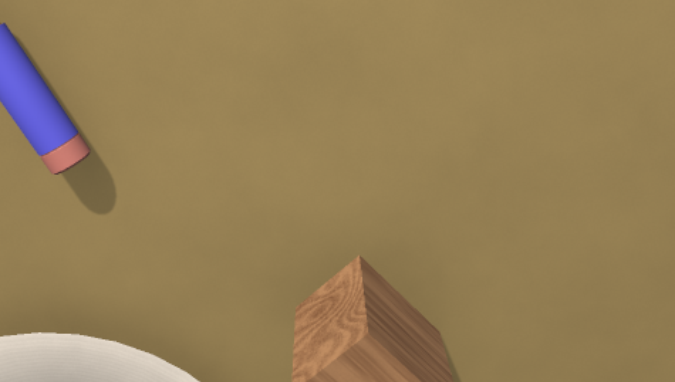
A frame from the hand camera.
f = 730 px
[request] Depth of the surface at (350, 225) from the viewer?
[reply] 0.316 metres
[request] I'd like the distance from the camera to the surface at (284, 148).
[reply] 0.301 metres
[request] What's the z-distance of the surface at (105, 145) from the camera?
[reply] 0.299 metres
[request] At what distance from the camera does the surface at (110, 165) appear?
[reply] 0.302 metres
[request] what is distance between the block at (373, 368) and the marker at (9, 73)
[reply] 0.174 metres
